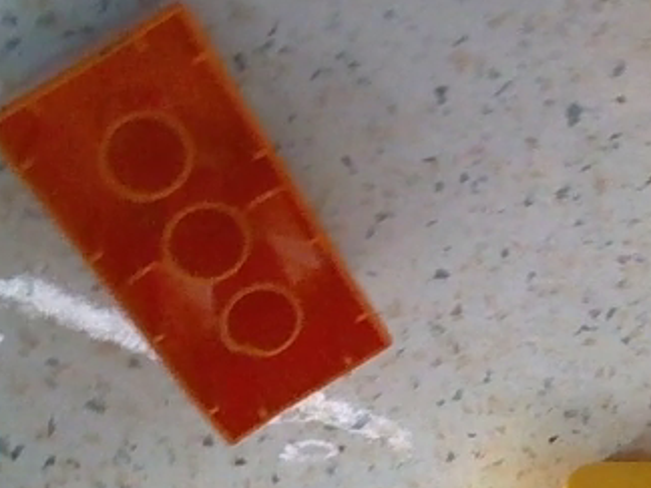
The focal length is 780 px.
Operator: Does the spot at pixel 376,73 or the spot at pixel 224,133 sit farther from the camera?
Robot: the spot at pixel 376,73
Operator: Give me the depth of the spot at pixel 400,324. I need it in cm.
Robot: around 15.5 centimetres
Operator: How much farther off is the spot at pixel 573,328 than the spot at 499,27 (cm)?
Robot: around 2.9 centimetres
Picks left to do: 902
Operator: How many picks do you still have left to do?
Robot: I have 902 picks left to do.
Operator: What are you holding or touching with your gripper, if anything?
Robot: Nothing that can be seen
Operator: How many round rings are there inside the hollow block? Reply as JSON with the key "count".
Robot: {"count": 3}
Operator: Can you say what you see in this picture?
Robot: An orange-red plastic toy brick lies with its hollow underside facing up on a pale speckled surface, with part of something yellow at the bottom-right corner.
